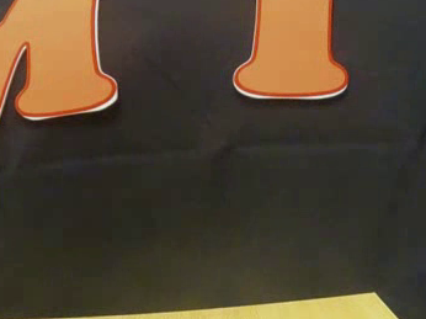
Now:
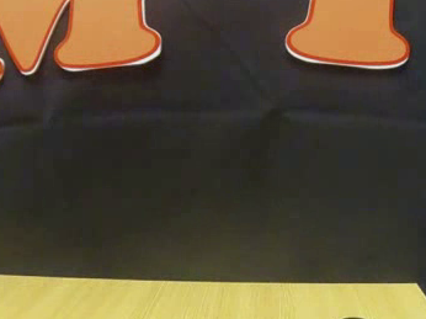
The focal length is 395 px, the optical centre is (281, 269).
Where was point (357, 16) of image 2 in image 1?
[298, 49]
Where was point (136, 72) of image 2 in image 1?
[94, 117]
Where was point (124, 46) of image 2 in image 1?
[82, 93]
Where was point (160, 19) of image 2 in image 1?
[114, 64]
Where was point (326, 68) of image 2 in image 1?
[272, 102]
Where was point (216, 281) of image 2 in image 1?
[186, 308]
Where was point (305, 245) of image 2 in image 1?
[267, 267]
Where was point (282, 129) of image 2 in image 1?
[235, 163]
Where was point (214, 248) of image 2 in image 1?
[182, 277]
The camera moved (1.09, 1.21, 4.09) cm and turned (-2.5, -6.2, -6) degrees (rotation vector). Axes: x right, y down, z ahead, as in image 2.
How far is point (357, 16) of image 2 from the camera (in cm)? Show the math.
Same point in image 1: (298, 49)
Lens distortion: too large to triangulate
Estimated depth ≈ 38.9 cm
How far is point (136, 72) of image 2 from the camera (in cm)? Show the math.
Same point in image 1: (94, 117)
Lens distortion: too large to triangulate
Estimated depth ≈ 41.8 cm
